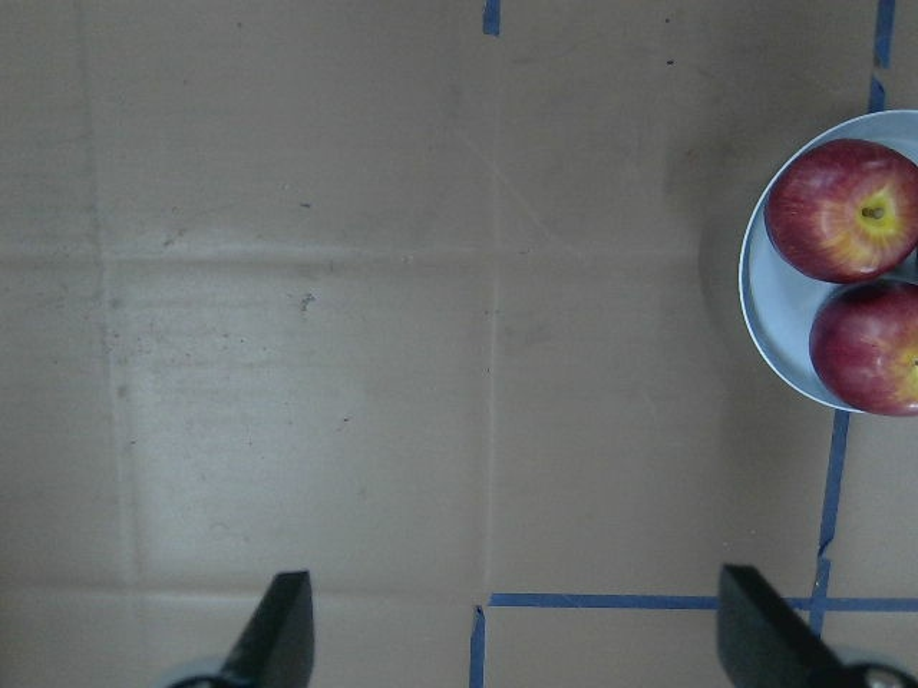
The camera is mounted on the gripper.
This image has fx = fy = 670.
**Question:** does the gripper need to shift left to line up with the plate at <779, 300>
(Y/N)
**Answer:** N

**Question:** How much approach distance remains between the fingertips and the plate at <779, 300>?
**Answer:** 25.6 cm

**Question:** Check the wrist cam and decide if the hand goes up or down to aim at the plate at <779, 300>.
**Answer:** up

